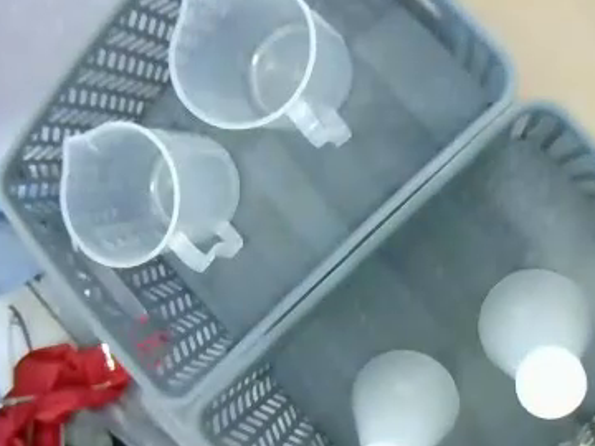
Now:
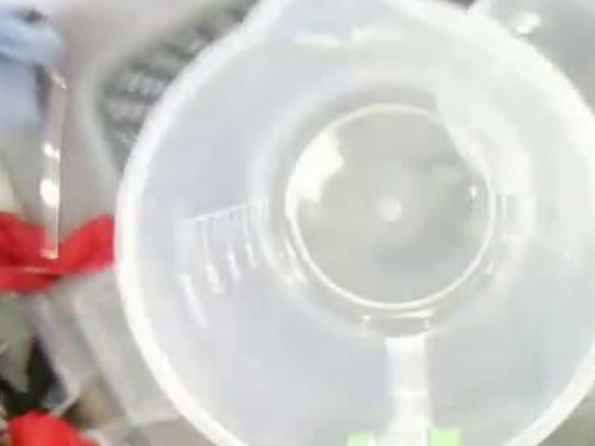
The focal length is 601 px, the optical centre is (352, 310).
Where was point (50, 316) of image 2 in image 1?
[125, 420]
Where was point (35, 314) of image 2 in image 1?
[111, 423]
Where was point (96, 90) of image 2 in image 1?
[0, 183]
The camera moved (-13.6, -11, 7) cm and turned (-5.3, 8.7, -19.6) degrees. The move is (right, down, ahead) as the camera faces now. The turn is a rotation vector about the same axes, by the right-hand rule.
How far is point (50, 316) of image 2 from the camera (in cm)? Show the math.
Match in image 1: (125, 420)
Lens distortion: too large to triangulate
Estimated depth ≈ 135.0 cm
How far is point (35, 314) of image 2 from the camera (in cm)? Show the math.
Match in image 1: (111, 423)
Lens distortion: too large to triangulate
Estimated depth ≈ 129.8 cm
